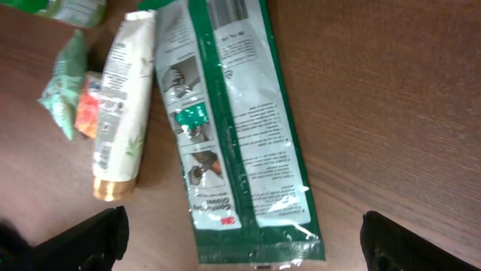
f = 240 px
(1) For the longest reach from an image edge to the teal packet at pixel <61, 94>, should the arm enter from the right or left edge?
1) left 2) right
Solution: 2)
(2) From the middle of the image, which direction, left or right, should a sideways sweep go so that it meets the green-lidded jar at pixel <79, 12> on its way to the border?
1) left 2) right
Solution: 1)
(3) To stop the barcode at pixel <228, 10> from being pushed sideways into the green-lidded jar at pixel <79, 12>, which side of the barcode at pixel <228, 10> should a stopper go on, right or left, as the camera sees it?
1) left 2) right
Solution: 1)
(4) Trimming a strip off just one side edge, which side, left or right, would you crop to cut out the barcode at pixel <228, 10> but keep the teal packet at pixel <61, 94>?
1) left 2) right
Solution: 2)
